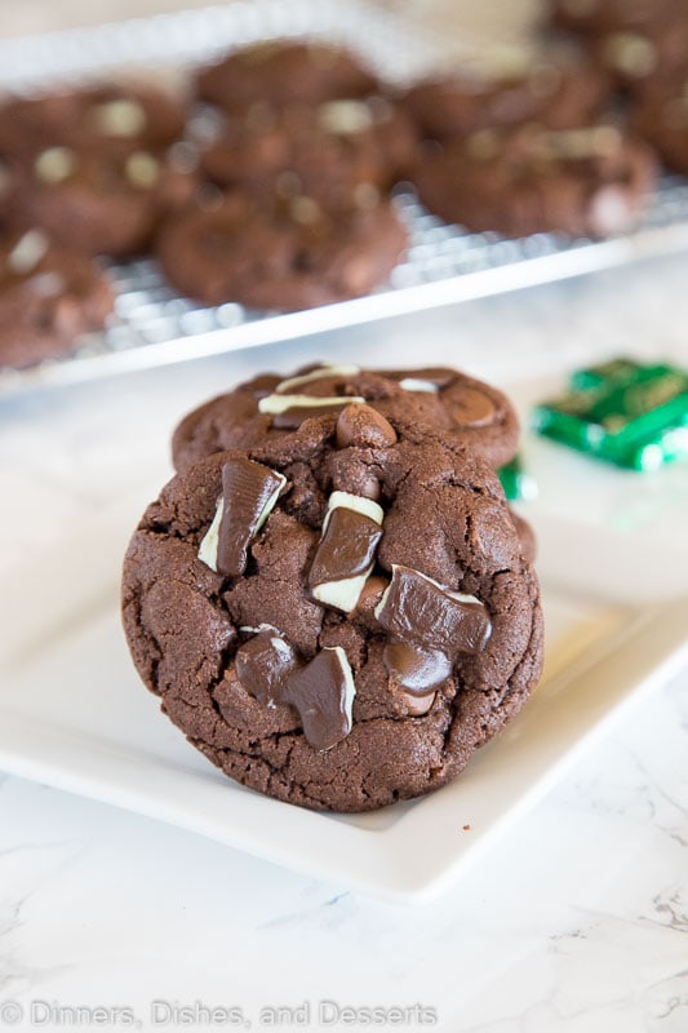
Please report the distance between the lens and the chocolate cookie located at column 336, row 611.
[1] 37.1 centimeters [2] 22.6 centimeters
1
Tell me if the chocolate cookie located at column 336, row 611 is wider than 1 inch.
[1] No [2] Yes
2
